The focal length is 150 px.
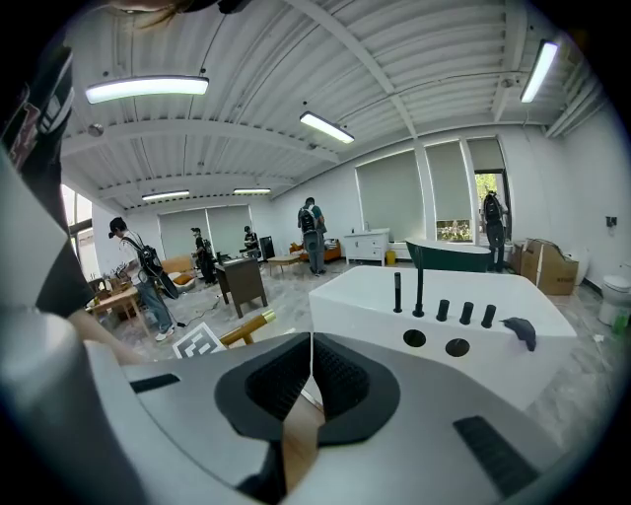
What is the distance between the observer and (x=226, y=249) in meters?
4.815

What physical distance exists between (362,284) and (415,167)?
10.703 feet

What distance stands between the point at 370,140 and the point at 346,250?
2.629 m

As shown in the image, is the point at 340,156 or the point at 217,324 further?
the point at 340,156

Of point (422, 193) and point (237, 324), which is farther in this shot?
point (422, 193)

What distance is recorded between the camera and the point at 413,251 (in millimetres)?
1927

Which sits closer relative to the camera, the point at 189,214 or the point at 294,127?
the point at 294,127

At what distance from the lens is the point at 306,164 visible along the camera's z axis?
11.916ft

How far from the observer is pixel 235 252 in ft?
16.378

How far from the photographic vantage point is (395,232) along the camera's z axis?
3249 millimetres

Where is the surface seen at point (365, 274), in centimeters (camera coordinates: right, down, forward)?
(44.1, 11.9, 120.4)

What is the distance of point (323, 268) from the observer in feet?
10.717

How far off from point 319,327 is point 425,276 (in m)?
0.851

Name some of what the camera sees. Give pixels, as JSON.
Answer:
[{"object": "blinded windows", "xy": [439, 191]}]

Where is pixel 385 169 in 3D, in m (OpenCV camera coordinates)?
(1.718, -2.132, 2.973)

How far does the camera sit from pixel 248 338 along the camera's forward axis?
1.039ft

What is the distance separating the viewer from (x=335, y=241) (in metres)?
4.182

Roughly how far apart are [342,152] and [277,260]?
312.3 centimetres
